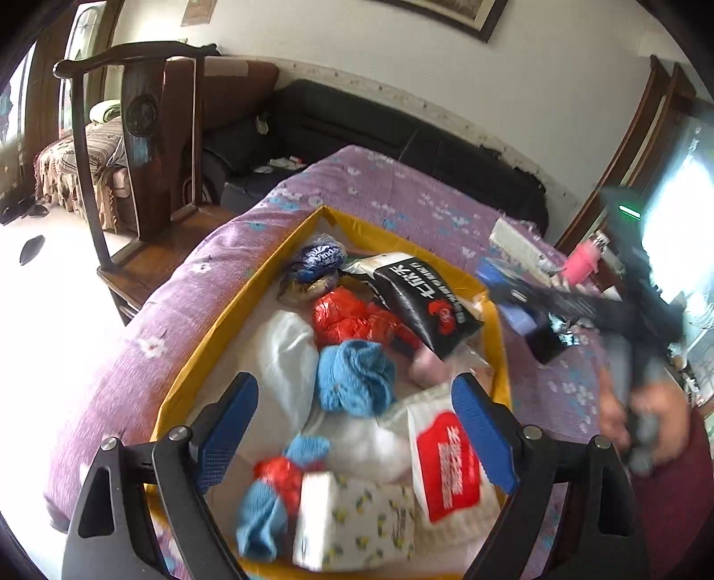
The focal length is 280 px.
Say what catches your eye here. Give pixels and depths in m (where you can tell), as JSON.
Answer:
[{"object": "snack bag", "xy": [429, 304], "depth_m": 0.197}, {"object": "worktop", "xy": [393, 210]}, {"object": "box", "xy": [500, 339], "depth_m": 0.251}, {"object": "towel", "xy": [354, 379], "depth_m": 0.158}, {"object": "tissue pack", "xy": [352, 526], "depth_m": 0.098}]

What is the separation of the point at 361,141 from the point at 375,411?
1.51 m

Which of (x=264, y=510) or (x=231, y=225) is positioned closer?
(x=264, y=510)

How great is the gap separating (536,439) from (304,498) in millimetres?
110

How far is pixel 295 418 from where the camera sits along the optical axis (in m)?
0.16

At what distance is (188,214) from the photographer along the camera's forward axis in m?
0.67

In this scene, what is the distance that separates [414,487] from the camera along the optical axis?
0.14 metres

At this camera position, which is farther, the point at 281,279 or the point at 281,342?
the point at 281,279

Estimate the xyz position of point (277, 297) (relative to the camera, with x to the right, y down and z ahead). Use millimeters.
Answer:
(-66, -2, 228)

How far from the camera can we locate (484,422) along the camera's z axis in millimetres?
80

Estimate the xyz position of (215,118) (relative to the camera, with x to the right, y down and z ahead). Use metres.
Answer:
(-0.679, -0.880, 0.994)

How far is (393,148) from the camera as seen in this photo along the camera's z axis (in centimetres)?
134.8

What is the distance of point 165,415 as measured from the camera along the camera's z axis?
0.11 m

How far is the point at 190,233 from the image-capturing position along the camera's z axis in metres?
0.63

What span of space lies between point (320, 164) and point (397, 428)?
1.606ft

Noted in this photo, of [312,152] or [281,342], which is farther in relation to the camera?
[312,152]

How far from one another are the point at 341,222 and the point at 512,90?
5.801 feet

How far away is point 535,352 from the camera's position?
0.32m
